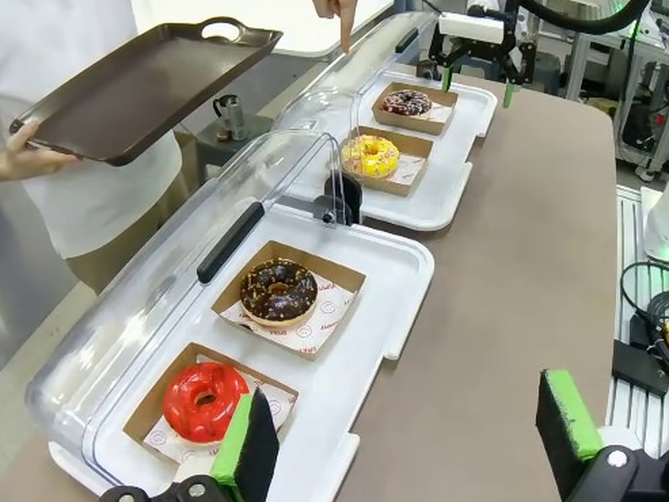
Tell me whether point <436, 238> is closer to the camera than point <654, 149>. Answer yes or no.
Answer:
yes
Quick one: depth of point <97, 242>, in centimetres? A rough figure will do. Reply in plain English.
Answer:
The depth is 78 cm.
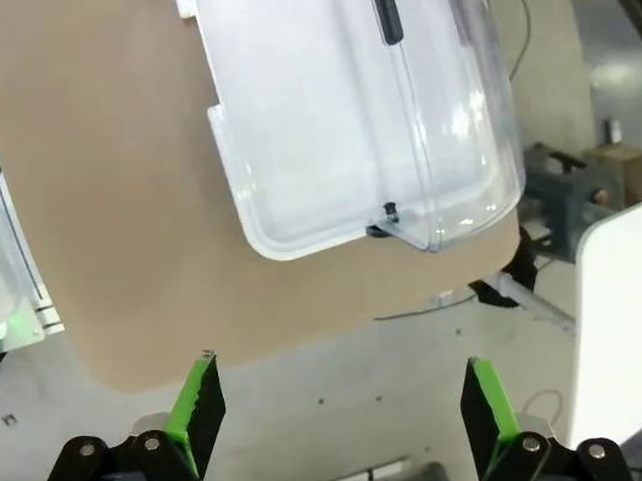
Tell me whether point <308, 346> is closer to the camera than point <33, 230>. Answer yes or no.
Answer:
no
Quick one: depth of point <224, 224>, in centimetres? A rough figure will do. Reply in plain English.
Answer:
The depth is 48 cm.
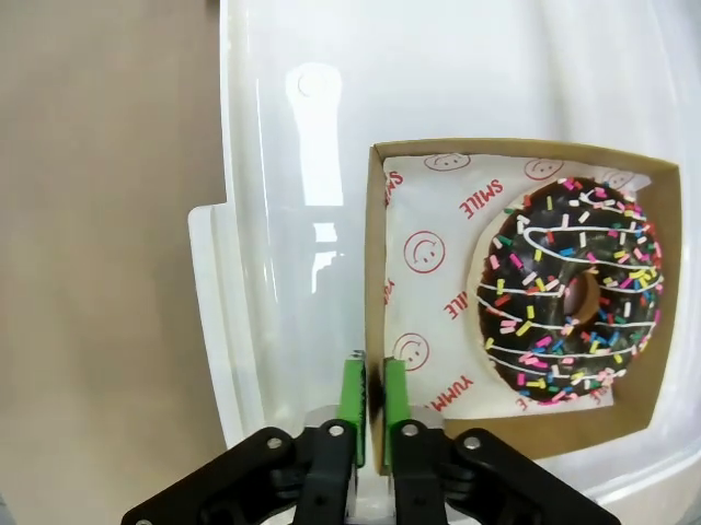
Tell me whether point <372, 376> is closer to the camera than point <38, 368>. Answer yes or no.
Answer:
yes
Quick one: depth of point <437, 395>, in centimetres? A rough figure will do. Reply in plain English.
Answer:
The depth is 17 cm.
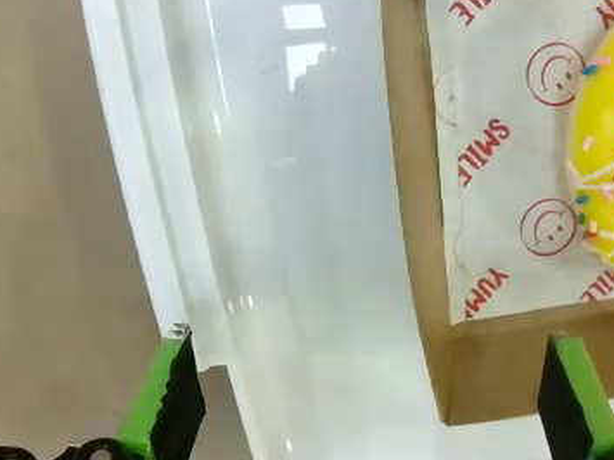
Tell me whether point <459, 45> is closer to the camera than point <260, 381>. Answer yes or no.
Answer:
yes
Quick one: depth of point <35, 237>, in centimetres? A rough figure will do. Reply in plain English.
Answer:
The depth is 19 cm.
